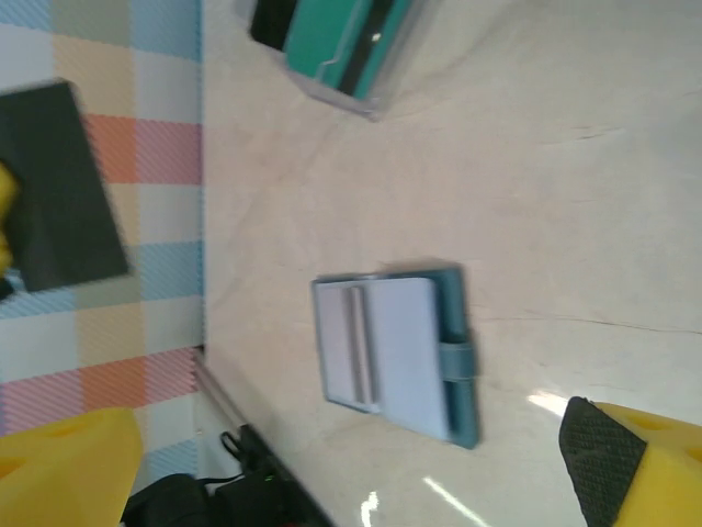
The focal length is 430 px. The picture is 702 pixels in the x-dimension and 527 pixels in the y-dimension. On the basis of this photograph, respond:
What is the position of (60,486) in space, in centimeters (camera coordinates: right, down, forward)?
(-4.6, 3.6, 6.9)

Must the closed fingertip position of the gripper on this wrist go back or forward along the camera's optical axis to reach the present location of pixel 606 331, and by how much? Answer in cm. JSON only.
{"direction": "forward", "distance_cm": 9.2}

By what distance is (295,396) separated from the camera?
0.43 meters

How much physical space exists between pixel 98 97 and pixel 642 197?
607mm

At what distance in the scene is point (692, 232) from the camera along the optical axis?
0.16 m

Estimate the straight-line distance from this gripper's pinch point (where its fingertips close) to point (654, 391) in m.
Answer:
0.15

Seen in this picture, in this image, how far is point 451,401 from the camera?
24.8 cm

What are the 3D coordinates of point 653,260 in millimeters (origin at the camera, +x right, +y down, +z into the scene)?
(121, -2, 168)

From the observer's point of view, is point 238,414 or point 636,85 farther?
point 238,414

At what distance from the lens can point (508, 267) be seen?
0.723ft

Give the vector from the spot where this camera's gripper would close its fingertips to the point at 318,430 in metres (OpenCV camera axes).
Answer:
(-0.026, 0.117, 0.302)

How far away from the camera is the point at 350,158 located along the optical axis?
320 mm

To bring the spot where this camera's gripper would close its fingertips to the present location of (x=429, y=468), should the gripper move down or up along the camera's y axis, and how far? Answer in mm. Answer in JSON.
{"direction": "down", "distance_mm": 98}

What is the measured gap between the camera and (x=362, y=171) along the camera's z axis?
12.22 inches

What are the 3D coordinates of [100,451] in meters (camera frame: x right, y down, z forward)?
(-0.045, 0.034, 0.079)

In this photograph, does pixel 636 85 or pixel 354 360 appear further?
pixel 354 360

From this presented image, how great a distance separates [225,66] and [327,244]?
11.22 inches

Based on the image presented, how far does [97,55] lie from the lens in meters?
0.54

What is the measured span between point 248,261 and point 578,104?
377 millimetres

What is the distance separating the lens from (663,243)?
0.17 meters

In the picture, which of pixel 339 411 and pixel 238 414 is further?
pixel 238 414

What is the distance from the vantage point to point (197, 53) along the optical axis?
1.990 ft

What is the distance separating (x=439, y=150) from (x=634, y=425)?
199 mm

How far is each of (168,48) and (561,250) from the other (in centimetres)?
59.1

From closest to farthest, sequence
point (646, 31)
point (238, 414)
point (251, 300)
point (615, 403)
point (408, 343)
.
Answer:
point (646, 31)
point (615, 403)
point (408, 343)
point (251, 300)
point (238, 414)

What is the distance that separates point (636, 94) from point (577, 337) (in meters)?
0.10

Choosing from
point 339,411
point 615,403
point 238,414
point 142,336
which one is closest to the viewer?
point 615,403
